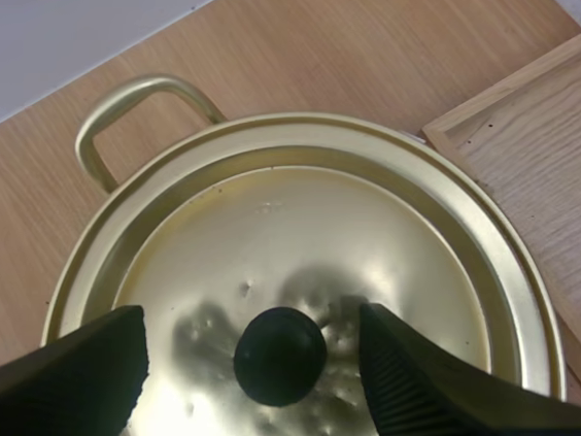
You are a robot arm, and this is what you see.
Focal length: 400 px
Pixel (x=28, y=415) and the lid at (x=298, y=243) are 4 in apart.
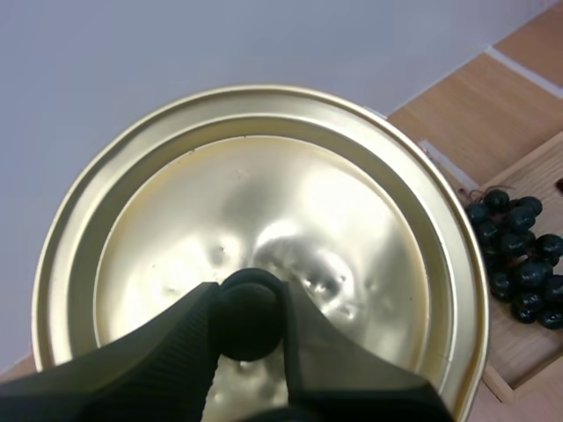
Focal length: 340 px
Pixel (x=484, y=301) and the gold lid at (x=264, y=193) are 4 in apart.
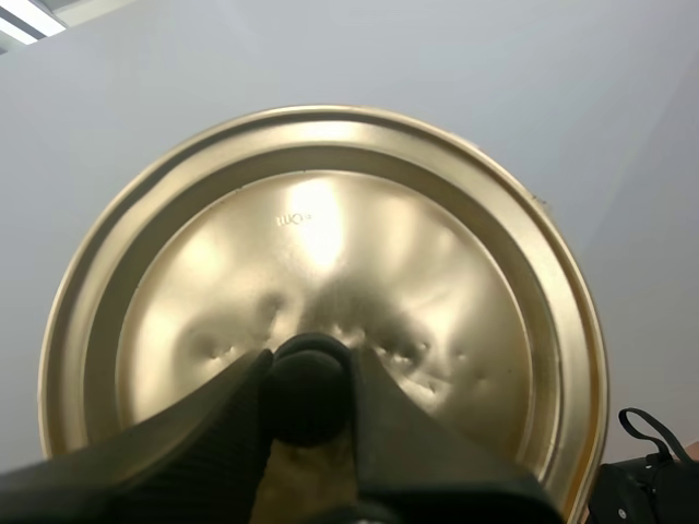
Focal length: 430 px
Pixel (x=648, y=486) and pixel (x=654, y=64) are 18 in apart.
